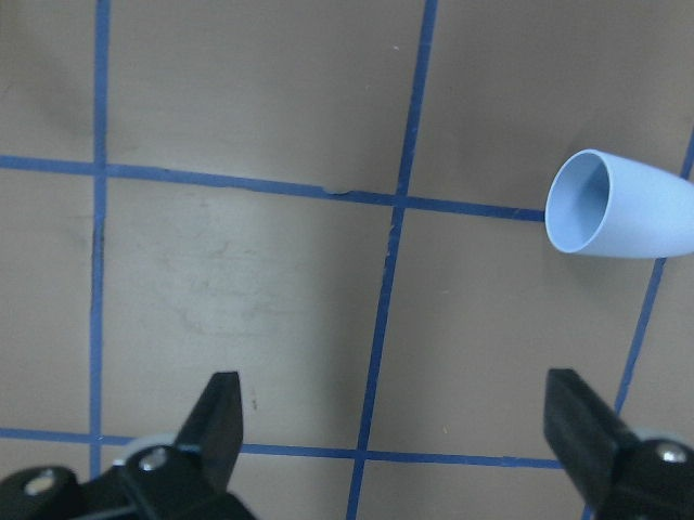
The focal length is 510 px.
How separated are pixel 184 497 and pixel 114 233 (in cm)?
37.0

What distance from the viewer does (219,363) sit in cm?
44.4

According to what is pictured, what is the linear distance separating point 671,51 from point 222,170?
37.3cm

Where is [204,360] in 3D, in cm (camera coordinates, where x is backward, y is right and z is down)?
(-44.2, -13.2, 8.9)

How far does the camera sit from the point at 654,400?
48.6 cm

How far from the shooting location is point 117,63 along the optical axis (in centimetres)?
37.9

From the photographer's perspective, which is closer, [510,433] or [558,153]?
[558,153]

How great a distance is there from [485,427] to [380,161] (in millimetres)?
268

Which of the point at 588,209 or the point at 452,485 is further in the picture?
the point at 452,485

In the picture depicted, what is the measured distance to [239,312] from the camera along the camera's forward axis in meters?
0.433

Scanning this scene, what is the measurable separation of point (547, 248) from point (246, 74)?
0.943 feet

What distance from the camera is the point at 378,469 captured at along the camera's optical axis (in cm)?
48.2

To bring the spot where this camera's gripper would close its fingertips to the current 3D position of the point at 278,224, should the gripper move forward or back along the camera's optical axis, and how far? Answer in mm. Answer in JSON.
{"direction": "forward", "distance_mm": 258}

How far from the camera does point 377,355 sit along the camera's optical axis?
0.453 meters

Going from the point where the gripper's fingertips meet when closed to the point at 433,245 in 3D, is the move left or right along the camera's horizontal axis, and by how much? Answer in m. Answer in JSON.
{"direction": "right", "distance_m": 0.054}

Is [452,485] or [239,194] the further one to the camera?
[452,485]

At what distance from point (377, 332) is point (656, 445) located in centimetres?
34.7

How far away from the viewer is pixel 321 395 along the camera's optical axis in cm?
45.9

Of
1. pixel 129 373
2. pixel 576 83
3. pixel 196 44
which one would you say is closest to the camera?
pixel 196 44

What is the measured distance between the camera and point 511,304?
1.478 feet

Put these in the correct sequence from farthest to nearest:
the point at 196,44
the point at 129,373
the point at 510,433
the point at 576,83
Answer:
the point at 510,433 → the point at 129,373 → the point at 576,83 → the point at 196,44

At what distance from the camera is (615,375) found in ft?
1.562

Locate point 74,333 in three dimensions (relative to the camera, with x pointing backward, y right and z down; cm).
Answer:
(-42.7, -23.7, 6.3)

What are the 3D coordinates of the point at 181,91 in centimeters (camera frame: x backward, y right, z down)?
(-38.7, -13.3, -12.8)

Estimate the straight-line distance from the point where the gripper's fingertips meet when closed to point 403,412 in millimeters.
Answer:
328

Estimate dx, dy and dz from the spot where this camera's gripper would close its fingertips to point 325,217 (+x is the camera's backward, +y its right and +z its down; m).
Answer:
(-0.260, -0.036, -0.073)

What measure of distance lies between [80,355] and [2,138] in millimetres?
185
